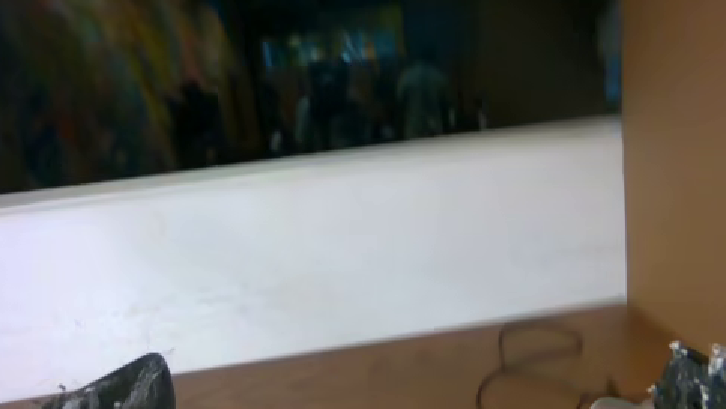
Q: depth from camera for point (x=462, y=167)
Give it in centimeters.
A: 89.6 cm
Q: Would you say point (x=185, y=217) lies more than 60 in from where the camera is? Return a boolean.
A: false
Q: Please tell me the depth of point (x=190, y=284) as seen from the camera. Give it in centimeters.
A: 92.5 cm
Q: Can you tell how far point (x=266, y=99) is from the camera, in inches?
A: 35.9 in
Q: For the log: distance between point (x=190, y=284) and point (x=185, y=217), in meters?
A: 0.129 m
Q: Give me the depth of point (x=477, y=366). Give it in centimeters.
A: 82.5 cm
